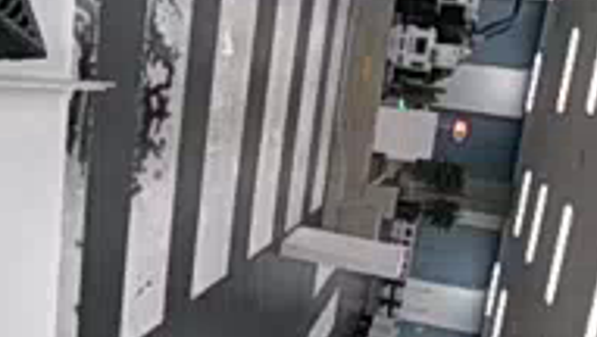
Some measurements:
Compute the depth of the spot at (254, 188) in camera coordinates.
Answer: Around 4.08 m.
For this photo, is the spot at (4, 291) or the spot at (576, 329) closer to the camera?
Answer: The spot at (4, 291).
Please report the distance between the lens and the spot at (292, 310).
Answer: Around 5.89 m.
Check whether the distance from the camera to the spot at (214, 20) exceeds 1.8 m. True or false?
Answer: True.
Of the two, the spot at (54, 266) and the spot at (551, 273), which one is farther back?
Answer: The spot at (551, 273).
